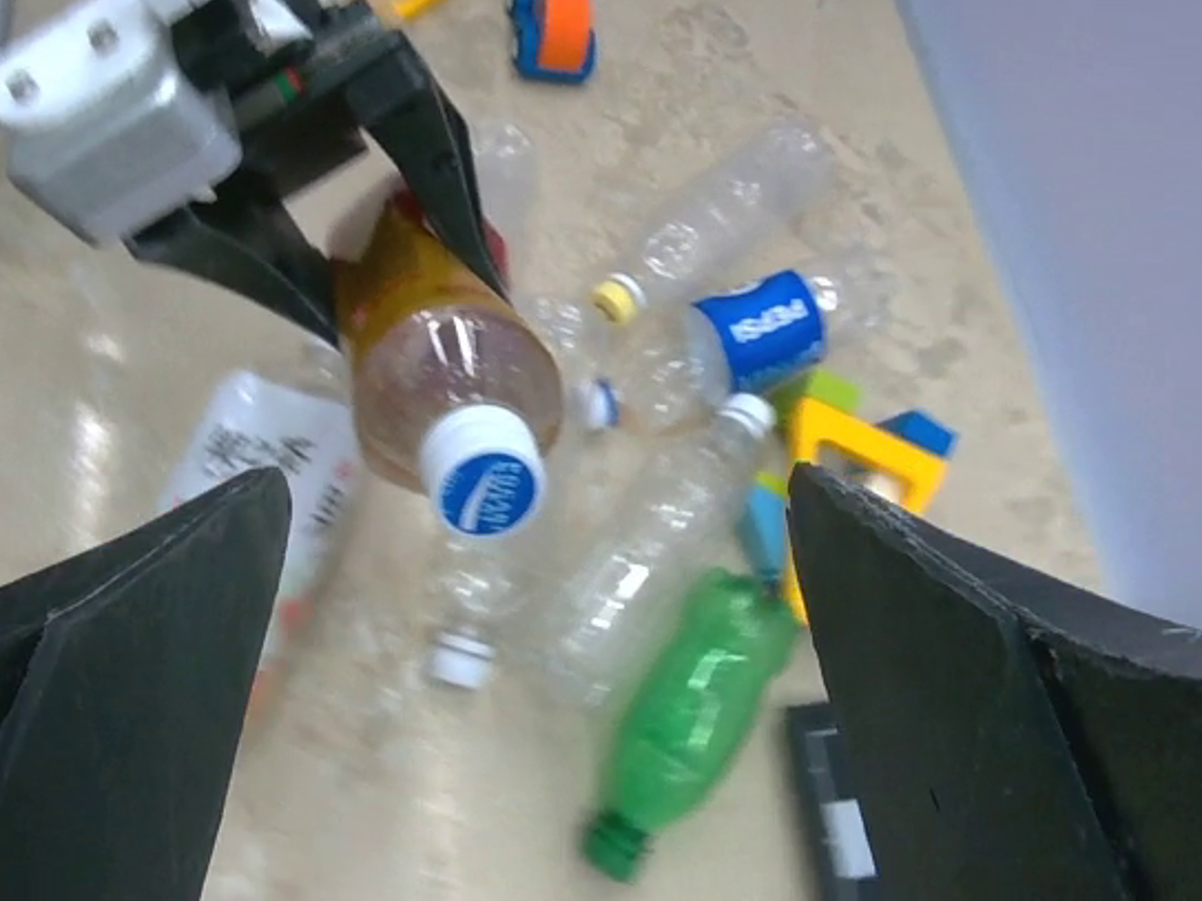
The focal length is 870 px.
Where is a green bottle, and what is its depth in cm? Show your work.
Position in the image: (691, 713)
Opposite edges: (631, 700), (734, 755)
Apparent size = √((734 - 631)² + (755 - 700)²) = 117 px
Real size ≈ 5.7 cm
Distance = focal length × real size / apparent size = 870 × 5.7 / 117 = 42.4 cm
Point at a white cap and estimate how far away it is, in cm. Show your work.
Position in the image: (479, 459)
Opposite edges: (467, 405), (496, 535)
Apparent size = √((496 - 467)² + (535 - 405)²) = 133 px
Real size ≈ 3.4 cm
Distance = focal length × real size / apparent size = 870 × 3.4 / 133 = 22.2 cm
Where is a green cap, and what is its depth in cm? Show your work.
Position in the image: (612, 844)
Opposite edges: (589, 828), (639, 862)
Apparent size = √((639 - 589)² + (862 - 828)²) = 60 px
Real size ≈ 2.8 cm
Distance = focal length × real size / apparent size = 870 × 2.8 / 60 = 40.6 cm
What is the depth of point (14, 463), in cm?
44.9
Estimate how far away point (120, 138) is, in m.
0.175
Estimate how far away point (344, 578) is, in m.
0.467
